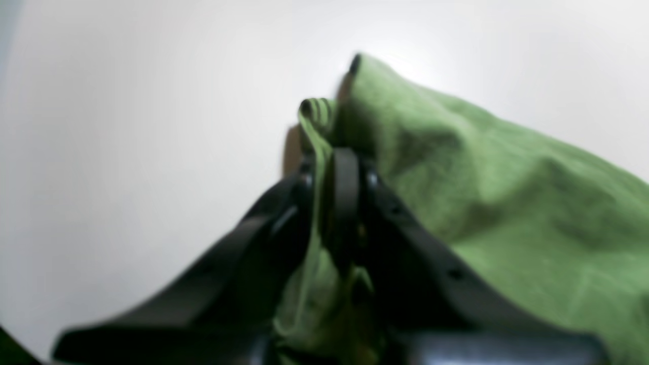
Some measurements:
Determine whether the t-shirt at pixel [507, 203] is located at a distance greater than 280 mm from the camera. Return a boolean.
False
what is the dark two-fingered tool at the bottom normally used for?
It's used to grasp and move objects.
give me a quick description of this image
A blurry close-up of dark gripper fingers pinching a piece of green fabric over a plain pale surface.
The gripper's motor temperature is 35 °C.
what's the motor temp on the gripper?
35 °C
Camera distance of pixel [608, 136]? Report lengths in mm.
161 mm.
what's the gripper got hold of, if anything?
green fabric
